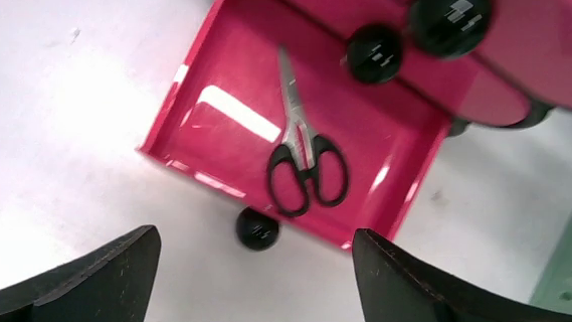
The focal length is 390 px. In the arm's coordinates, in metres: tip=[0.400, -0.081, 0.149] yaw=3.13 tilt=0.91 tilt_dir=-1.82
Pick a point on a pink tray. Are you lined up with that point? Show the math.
Pink tray: at (219, 123)
Where the gripper would land, going straight down: (211, 213)
Error right in the picture ≈ 0.005 m
Error up in the picture ≈ 0.062 m
Picture right, in the arm's axes = (cos(yaw), sin(yaw)) = (cos(3.13), sin(3.13)) = (-1.000, 0.012)
Picture up, in the arm's axes = (-sin(yaw), cos(yaw)) = (-0.012, -1.000)
Move = error right × picture right + error up × picture up = 0.005 × (-1.000, 0.012) + 0.062 × (-0.012, -1.000) = (-0.006, -0.062) m
Target = tip + move = (0.400, -0.081) + (-0.006, -0.062) = (0.394, -0.143) m
Distance to move = √((-0.006)² + (-0.062)²) = 0.062 m
Lined up (within 0.02 m)? 0.062 ≥ 0.02, so no
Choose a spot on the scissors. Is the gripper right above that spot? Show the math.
Scissors: at (291, 151)
Where the gripper would land, going straight down: (211, 213)
Error right in the picture ≈ 0.054 m
Error up in the picture ≈ 0.044 m
Picture right, in the arm's axes = (cos(yaw), sin(yaw)) = (cos(3.13), sin(3.13)) = (-1.000, 0.012)
Picture up, in the arm's axes = (-sin(yaw), cos(yaw)) = (-0.012, -1.000)
Move = error right × picture right + error up × picture up = 0.054 × (-1.000, 0.012) + 0.044 × (-0.012, -1.000) = (-0.055, -0.043) m
Target = tip + move = (0.400, -0.081) + (-0.055, -0.043) = (0.345, -0.124) m
Distance to move = √((-0.055)² + (-0.043)²) = 0.070 m
Lined up (within 0.02 m)? 0.070 ≥ 0.02, so no
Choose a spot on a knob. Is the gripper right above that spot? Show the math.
Knob: at (449, 12)
Where the gripper would land, going straight down: (211, 213)
Error right in the picture ≈ 0.063 m
Error up in the picture ≈ 0.081 m
Picture right, in the arm's axes = (cos(yaw), sin(yaw)) = (cos(3.13), sin(3.13)) = (-1.000, 0.012)
Picture up, in the arm's axes = (-sin(yaw), cos(yaw)) = (-0.012, -1.000)
Move = error right × picture right + error up × picture up = 0.063 × (-1.000, 0.012) + 0.081 × (-0.012, -1.000) = (-0.064, -0.080) m
Target = tip + move = (0.400, -0.081) + (-0.064, -0.080) = (0.336, -0.161) m
Distance to move = √((-0.064)² + (-0.080)²) = 0.102 m
Lined up (within 0.02 m)? 0.102 ≥ 0.02, so no
